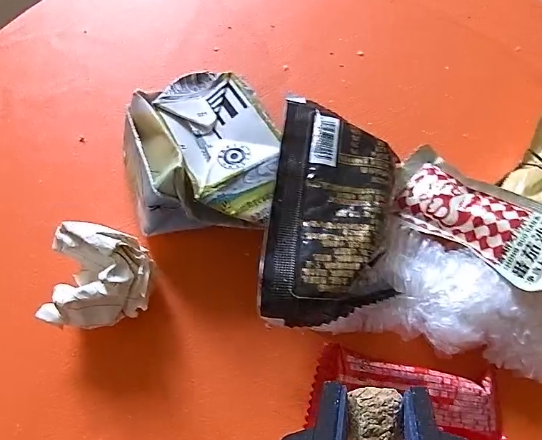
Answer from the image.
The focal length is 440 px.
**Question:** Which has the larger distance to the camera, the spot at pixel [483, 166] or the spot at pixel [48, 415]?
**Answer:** the spot at pixel [483, 166]

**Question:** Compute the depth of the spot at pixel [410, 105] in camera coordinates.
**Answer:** 26.7 centimeters

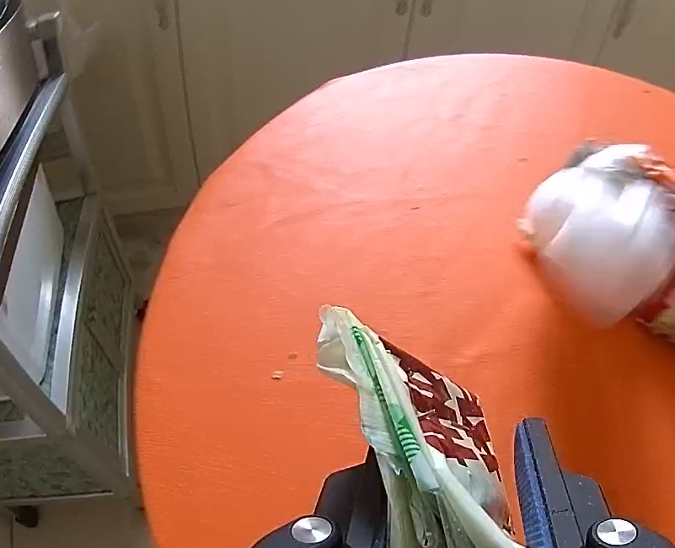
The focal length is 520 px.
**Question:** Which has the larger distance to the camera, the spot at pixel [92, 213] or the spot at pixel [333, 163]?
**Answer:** the spot at pixel [92, 213]

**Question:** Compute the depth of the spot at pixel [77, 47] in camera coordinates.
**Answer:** 89.8 centimeters

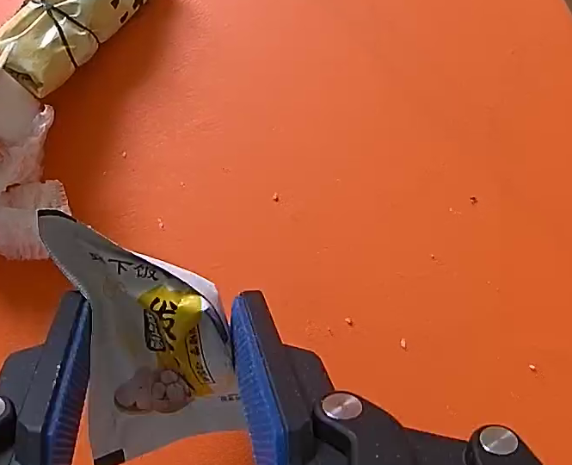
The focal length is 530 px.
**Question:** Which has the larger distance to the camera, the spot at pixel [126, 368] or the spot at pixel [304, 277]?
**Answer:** the spot at pixel [304, 277]

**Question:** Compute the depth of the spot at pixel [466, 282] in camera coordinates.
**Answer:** 14.7 centimeters

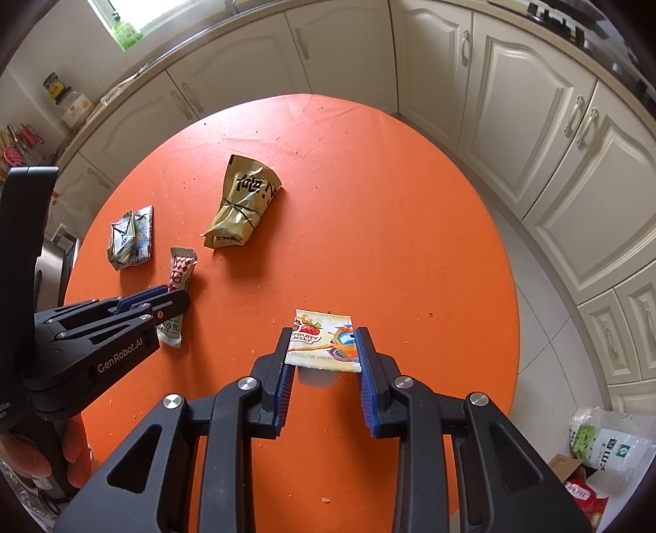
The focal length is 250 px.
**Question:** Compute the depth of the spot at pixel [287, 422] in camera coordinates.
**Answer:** 12.7 centimeters

